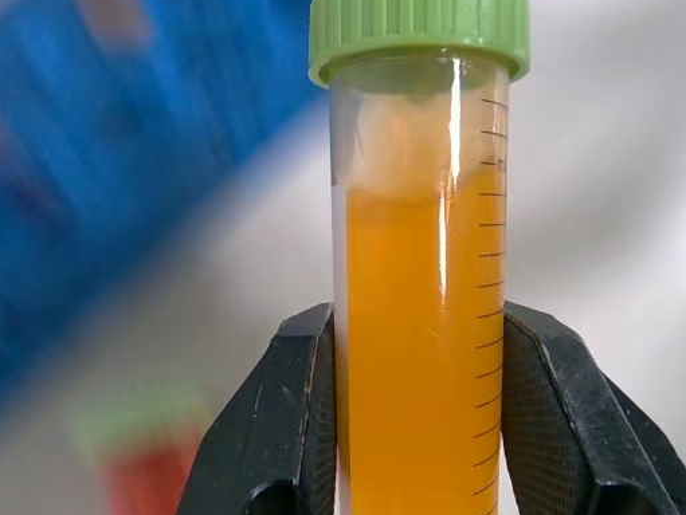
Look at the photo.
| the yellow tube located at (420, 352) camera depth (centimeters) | 7 |
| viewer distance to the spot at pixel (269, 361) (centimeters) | 7 |
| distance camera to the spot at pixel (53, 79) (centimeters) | 16 |
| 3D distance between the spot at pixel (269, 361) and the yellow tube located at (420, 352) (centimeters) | 2 |
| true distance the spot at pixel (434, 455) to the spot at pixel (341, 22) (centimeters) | 6 |
